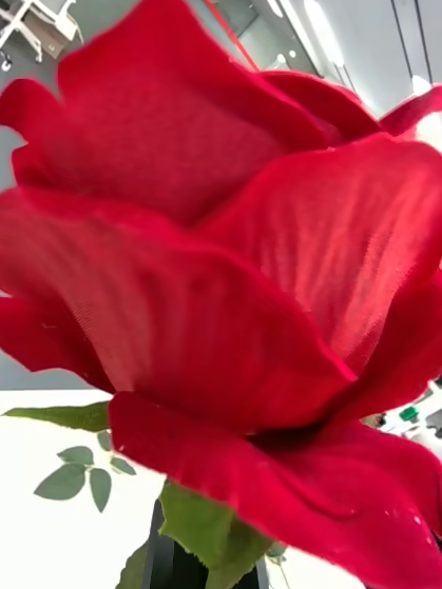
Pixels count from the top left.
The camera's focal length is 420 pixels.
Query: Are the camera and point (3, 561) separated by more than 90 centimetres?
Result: Nope.
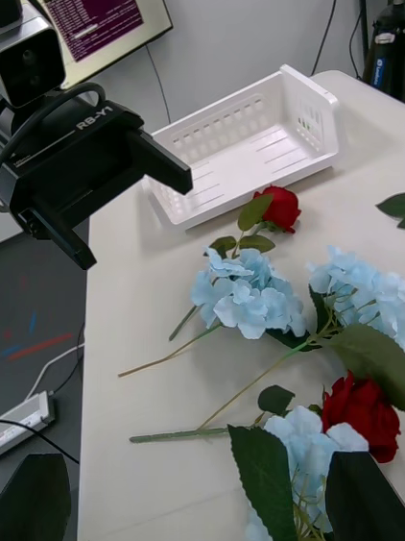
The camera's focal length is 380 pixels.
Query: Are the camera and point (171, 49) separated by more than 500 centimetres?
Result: Nope.
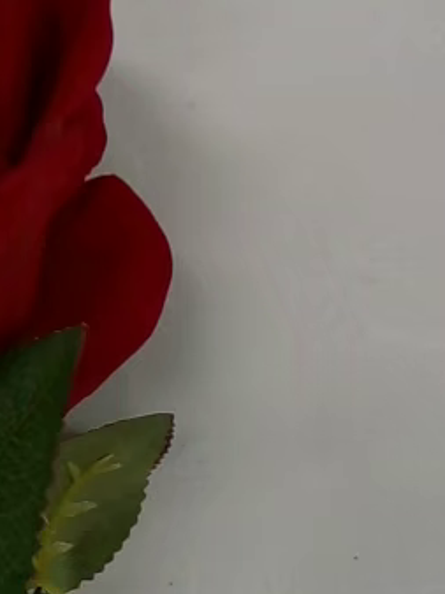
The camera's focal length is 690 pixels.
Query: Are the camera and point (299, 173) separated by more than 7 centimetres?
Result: Yep.
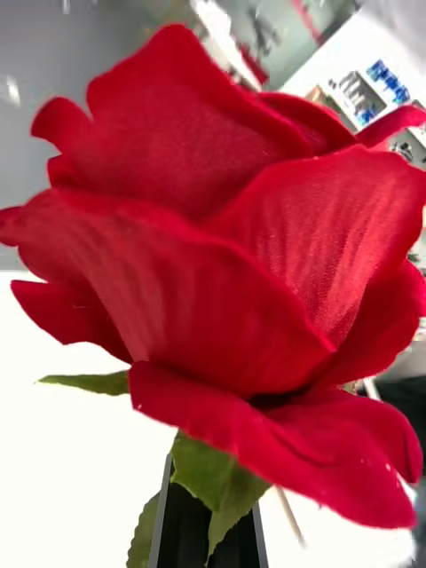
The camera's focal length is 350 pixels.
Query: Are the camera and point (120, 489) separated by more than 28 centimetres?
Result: Yep.
